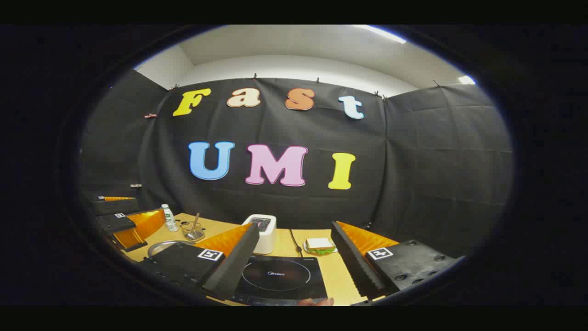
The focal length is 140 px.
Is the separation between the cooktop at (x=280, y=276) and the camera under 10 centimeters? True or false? false
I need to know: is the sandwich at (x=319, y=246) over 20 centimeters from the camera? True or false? true
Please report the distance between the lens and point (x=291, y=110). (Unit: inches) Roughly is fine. 32 inches
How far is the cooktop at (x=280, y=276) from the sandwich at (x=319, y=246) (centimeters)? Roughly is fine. 23 centimeters
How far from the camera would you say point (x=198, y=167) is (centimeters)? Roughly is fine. 79 centimeters
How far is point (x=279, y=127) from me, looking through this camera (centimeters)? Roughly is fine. 81 centimeters
